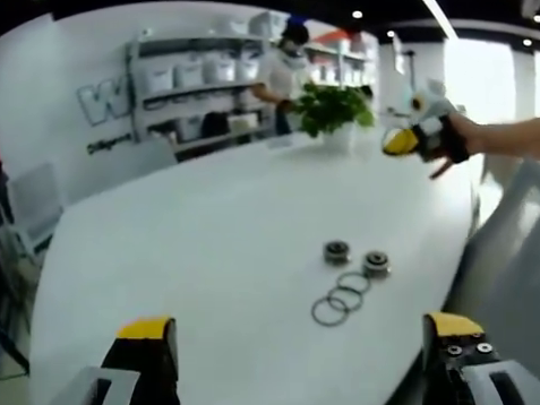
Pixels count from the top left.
Which one is closer to the lens, the shelves at pixel [216, 87] or the spot at [150, 283], in this image?
=> The spot at [150, 283].
Which has the larger depth value, the wheels at pixel [336, 252] or the spot at [446, 174]?
=> The spot at [446, 174].
farther from camera: the spot at [361, 342] or the spot at [446, 153]?
=> The spot at [446, 153].
Estimate the camera's range to the spot at [456, 60].
=> 129.7 inches.
Distance of the spot at [246, 397] from the lens?
=> 6.7 inches.
What's the z-distance of the spot at [260, 15] from the camera?
=> 88.1 inches.
How distant is the shelves at pixel [216, 87] from the spot at [446, 174]?
=> 88.1 inches.
